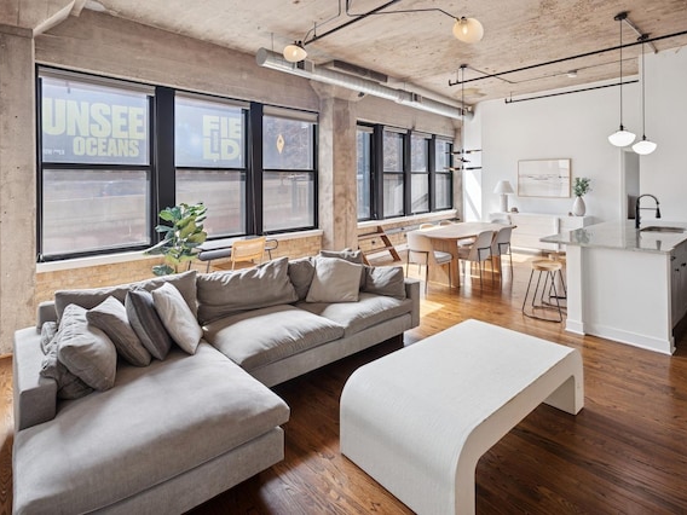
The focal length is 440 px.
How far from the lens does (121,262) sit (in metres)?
5.03

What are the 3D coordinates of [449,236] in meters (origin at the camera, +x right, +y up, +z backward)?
(1.50, 0.30, -6.17)

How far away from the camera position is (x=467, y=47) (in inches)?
237

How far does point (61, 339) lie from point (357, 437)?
63.8 inches

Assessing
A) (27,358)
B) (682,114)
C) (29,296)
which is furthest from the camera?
(682,114)

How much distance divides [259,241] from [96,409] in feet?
12.2

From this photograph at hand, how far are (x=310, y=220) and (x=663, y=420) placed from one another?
5.64 metres

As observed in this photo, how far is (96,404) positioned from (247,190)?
15.2 feet

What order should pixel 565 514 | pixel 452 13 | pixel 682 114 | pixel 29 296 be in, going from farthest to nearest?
pixel 682 114 > pixel 452 13 > pixel 29 296 > pixel 565 514

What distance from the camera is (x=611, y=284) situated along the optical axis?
4.03 metres

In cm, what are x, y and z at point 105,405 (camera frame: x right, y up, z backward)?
(-112, -70, -206)

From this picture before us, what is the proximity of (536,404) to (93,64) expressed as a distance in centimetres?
522

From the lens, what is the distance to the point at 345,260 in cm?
411

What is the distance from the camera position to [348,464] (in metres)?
2.32

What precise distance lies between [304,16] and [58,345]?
413 centimetres

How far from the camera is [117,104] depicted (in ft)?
16.4

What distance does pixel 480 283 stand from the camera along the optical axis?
20.9 feet

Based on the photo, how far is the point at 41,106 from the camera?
447 cm

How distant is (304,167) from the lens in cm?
727

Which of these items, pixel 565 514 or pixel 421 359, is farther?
pixel 421 359

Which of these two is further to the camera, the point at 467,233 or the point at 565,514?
the point at 467,233

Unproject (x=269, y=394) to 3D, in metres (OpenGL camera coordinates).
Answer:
(-0.38, -0.70, -2.23)

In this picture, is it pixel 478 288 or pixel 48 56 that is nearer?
pixel 48 56
